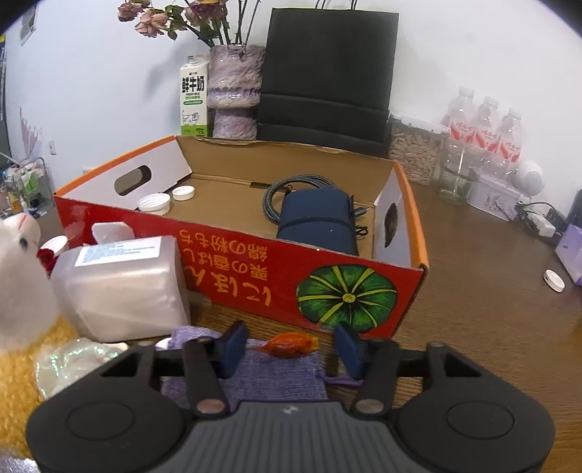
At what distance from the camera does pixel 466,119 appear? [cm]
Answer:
Close to 40.7 cm.
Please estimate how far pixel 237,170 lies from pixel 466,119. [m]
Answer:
Estimated: 0.461 m.
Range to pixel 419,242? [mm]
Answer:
153 mm, roughly.
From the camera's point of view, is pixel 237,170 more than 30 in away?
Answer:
No.
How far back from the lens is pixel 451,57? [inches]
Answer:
Maybe 14.6 in.
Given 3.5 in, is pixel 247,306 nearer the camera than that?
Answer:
No.
